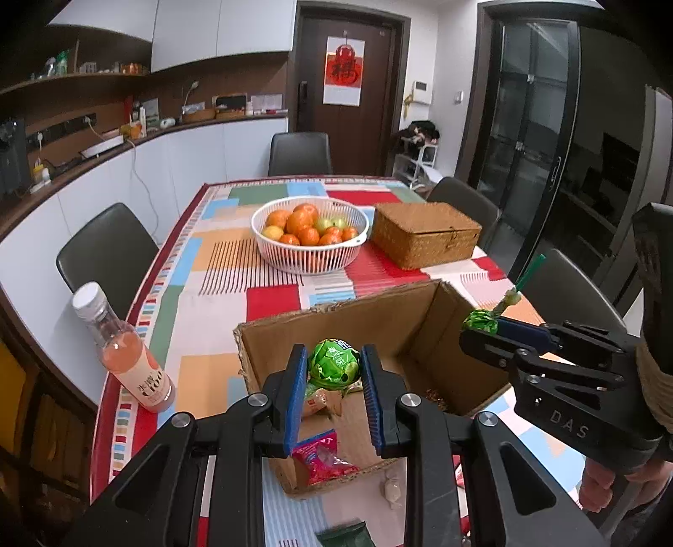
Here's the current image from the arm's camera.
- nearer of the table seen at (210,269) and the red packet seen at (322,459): red packet
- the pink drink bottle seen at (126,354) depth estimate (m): 0.208
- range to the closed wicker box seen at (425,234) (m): 0.510
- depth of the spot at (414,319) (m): 0.317
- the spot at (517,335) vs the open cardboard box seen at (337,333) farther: open cardboard box seen at (337,333)
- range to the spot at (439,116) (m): 1.742
